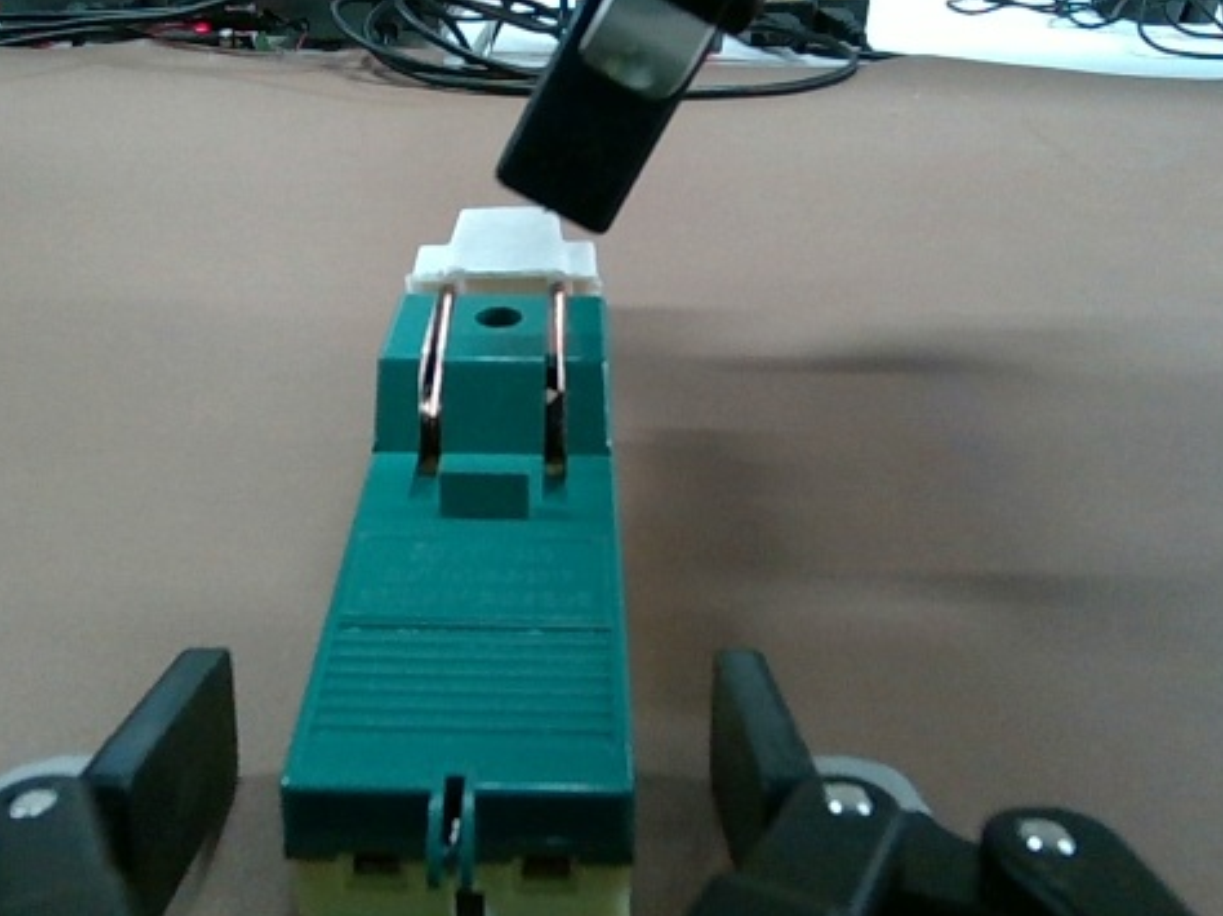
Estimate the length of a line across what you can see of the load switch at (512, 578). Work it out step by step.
Physical size: about 4.3 cm
Opposite edges: (333, 588), (621, 572)
Apparent size = sqrt((621 - 333)^2 + (588 - 572)^2) = 288 px
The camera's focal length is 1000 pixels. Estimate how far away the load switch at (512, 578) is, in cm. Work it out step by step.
Distance from the camera = focal length * physical size / apparent size = 1000 * 4.3 / 288 = 14.9 cm
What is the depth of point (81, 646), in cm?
17.8
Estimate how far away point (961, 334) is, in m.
0.288
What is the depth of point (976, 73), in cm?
58.0
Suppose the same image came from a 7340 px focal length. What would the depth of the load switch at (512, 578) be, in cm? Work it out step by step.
Distance from the camera = focal length * physical size / apparent size = 7340 * 4.3 / 288 = 109.6 cm
